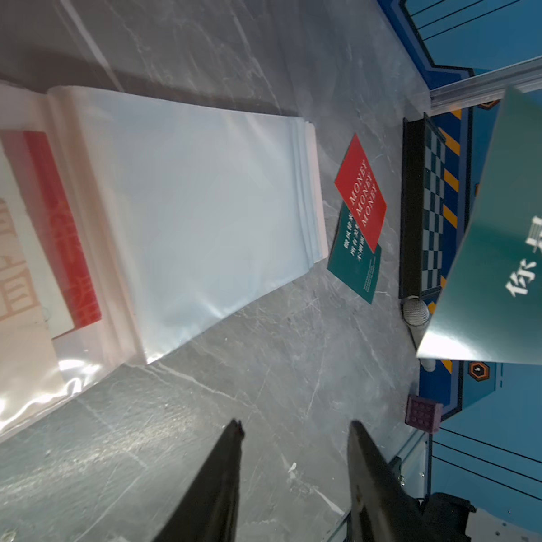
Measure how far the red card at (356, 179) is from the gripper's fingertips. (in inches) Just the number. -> 14.6
